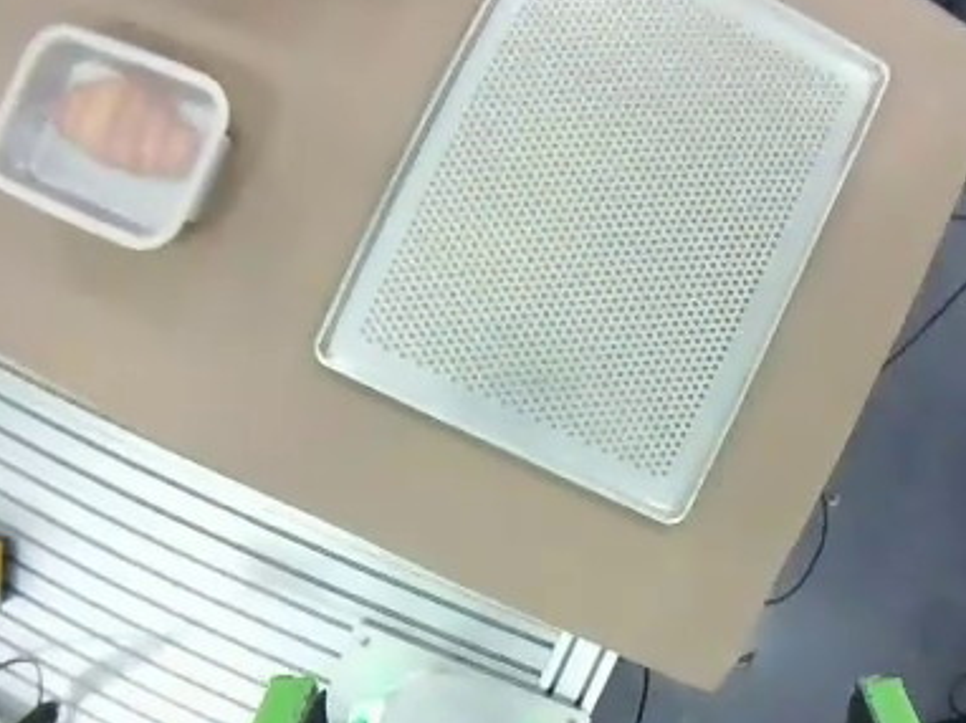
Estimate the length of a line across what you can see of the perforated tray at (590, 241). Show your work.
True span ~ 30.8 cm
Edges: (424, 120), (788, 296)
Span in the image = sqrt((788 - 424)**2 + (296 - 120)**2) = 404 px
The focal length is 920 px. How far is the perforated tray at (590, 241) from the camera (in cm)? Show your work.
Distance = focal length * true span / span in the image = 920 * 30.8 / 404 = 70.1 cm
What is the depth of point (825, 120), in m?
0.678
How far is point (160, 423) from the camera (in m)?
0.664
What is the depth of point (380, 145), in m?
0.655
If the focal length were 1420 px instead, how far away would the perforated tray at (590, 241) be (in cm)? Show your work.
Distance = focal length * true span / span in the image = 1420 * 30.8 / 404 = 108.3 cm
